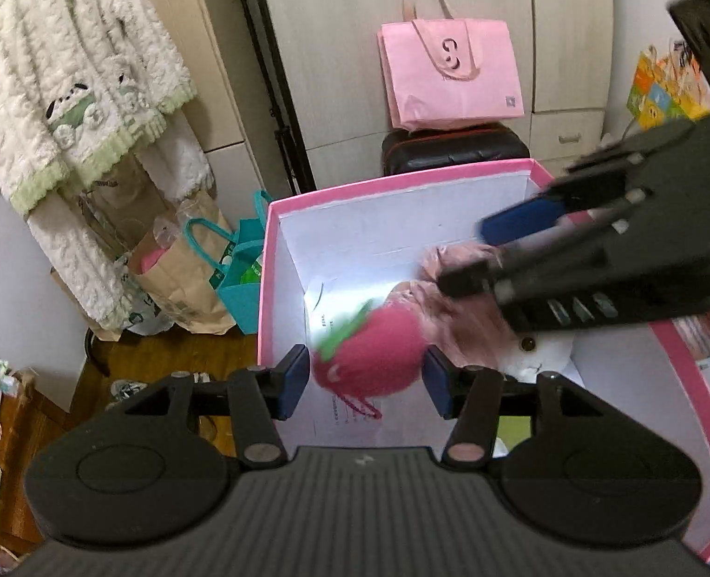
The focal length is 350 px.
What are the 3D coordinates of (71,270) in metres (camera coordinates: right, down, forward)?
(-0.575, -0.027, 0.529)

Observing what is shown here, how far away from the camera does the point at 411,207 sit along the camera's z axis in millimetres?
252

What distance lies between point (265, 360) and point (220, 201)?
1068mm

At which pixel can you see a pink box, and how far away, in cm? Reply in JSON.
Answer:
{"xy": [404, 182], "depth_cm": 23.7}

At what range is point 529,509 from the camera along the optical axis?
4.4cm

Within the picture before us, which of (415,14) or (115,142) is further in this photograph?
(415,14)

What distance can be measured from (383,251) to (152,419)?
0.766 ft

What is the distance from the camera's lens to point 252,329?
2.978ft

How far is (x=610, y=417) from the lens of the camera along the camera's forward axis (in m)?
0.062

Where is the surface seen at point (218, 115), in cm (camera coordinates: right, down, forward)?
(-40.3, -50.0, 86.6)

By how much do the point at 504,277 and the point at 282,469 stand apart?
0.310 feet

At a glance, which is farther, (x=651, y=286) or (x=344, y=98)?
(x=344, y=98)

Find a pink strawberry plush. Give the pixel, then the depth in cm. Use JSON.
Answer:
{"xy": [372, 356], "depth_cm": 13.7}

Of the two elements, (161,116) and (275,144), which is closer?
(161,116)

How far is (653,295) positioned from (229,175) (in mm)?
1131

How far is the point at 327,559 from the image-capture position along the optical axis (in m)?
0.037

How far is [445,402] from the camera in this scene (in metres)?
0.108

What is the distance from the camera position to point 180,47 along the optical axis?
685 mm

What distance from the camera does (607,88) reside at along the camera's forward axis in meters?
0.798
